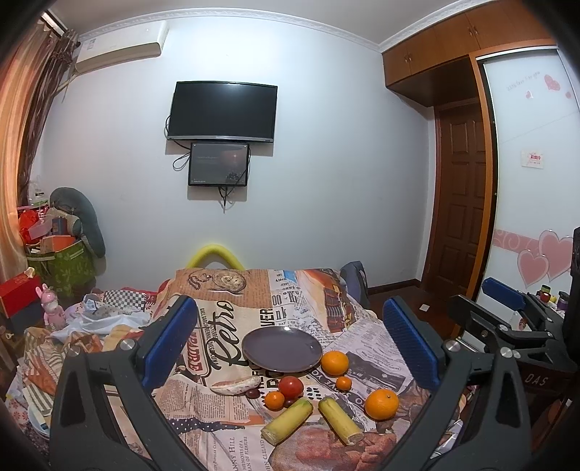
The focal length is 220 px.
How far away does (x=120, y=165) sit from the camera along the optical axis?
3.869 ft

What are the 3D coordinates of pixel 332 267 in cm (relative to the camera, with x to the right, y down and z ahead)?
(35.0, 28.6, 184.0)

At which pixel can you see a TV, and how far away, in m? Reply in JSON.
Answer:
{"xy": [222, 111], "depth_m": 1.281}

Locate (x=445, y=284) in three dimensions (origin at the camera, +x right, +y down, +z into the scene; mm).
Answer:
(1560, 516, 1813)

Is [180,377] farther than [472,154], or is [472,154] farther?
[472,154]

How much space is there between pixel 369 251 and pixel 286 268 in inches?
30.80

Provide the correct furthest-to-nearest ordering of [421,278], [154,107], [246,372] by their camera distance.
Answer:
[421,278] > [154,107] > [246,372]

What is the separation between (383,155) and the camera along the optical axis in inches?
70.15

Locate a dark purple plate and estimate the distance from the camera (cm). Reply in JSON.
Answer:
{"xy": [281, 349], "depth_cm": 50.0}

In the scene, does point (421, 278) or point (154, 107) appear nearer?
point (154, 107)

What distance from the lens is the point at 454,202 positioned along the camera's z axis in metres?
1.730

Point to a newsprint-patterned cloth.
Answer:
[224,431]

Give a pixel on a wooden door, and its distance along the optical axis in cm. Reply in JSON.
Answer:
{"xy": [460, 196], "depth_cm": 165.2}

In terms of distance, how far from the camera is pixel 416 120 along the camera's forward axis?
6.029 feet

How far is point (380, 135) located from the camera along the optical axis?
68.38 inches

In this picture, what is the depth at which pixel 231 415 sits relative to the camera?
287mm

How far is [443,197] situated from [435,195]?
0.347 ft

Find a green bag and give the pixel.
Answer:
(61, 265)

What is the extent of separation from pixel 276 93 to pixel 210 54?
0.634m

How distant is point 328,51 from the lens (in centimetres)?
143.7

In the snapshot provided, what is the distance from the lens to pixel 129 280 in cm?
134.0

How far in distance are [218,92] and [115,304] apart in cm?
140.3

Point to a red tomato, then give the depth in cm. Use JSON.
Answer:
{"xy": [290, 386], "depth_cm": 34.5}
